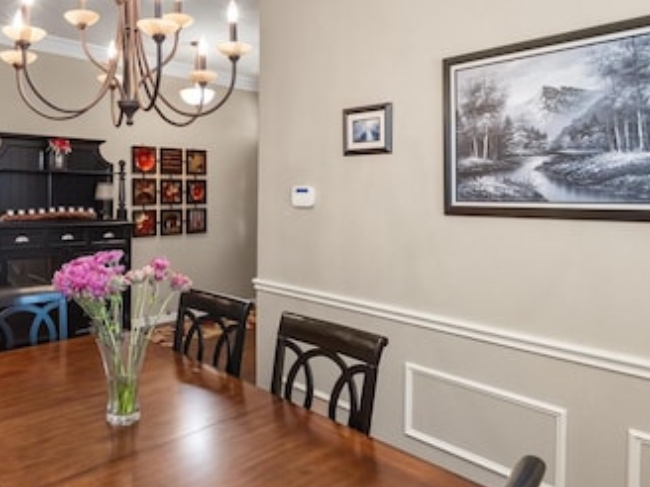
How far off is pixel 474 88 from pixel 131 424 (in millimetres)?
1821

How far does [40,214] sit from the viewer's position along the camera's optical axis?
427 centimetres

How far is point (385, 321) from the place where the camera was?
271cm

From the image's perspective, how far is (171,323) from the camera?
5539 mm

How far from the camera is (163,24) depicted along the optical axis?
4.59ft

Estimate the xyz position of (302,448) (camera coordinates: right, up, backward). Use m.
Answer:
(-0.07, -0.52, -1.46)

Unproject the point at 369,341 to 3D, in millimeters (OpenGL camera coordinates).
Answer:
(120, -295, -1743)

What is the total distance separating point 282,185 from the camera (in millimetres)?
3155

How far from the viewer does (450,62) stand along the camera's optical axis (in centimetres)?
236

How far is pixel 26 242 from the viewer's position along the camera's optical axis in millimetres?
4116

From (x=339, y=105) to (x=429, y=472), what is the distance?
1922mm

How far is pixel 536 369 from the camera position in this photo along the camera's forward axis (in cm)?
227

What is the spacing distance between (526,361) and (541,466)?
4.66 feet

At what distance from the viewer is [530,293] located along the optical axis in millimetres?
2265

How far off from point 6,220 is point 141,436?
133 inches

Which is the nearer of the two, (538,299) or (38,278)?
(538,299)

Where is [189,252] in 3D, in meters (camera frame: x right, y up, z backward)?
(-1.50, -0.09, -5.75)

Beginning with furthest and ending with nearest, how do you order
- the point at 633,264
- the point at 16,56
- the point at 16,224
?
the point at 16,224 > the point at 633,264 > the point at 16,56

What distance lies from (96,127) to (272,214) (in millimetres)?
2632

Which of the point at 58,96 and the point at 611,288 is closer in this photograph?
the point at 611,288

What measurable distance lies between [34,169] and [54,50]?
1127mm

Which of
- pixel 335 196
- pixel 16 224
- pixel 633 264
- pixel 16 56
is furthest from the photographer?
pixel 16 224
